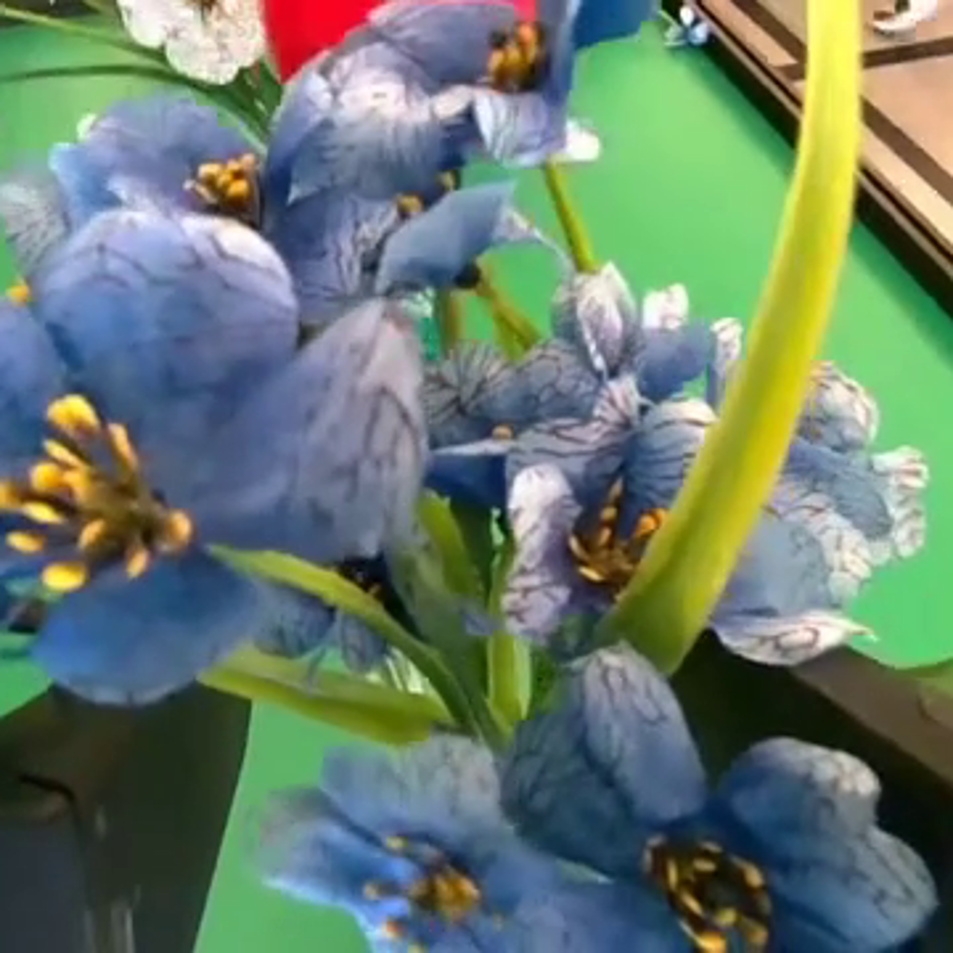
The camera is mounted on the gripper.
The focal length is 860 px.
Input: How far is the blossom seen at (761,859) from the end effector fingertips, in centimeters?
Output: 4.7
